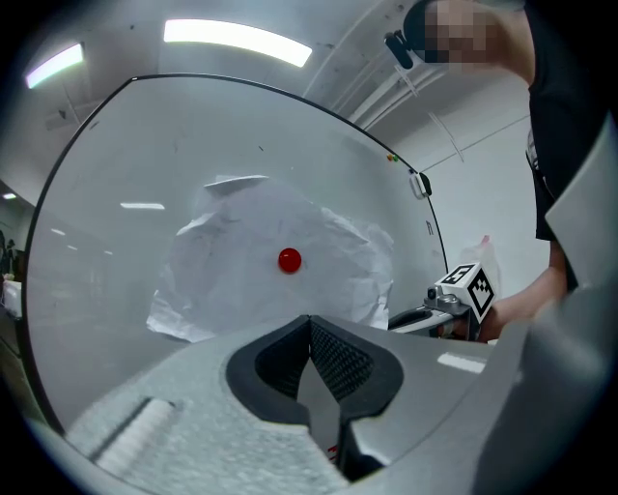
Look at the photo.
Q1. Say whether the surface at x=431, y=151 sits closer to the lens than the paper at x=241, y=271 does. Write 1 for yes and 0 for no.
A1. 0

